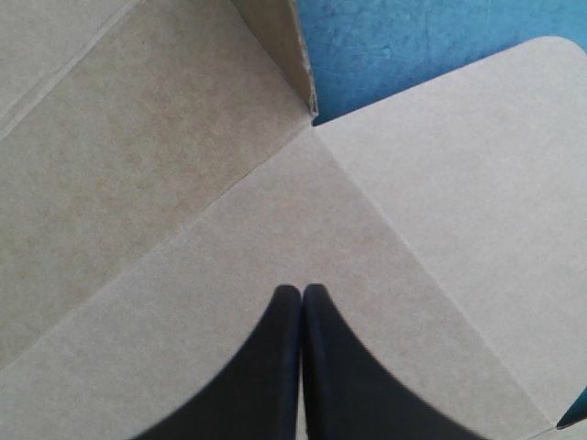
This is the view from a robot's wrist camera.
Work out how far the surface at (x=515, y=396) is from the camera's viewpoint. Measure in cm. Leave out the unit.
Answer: 21.7
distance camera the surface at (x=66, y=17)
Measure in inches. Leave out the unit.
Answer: 8.3
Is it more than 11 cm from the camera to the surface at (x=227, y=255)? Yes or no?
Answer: yes
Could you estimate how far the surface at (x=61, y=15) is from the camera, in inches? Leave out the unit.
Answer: 8.3
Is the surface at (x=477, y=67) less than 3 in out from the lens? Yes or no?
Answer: no
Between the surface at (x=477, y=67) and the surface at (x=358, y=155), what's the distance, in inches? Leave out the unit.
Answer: 2.3
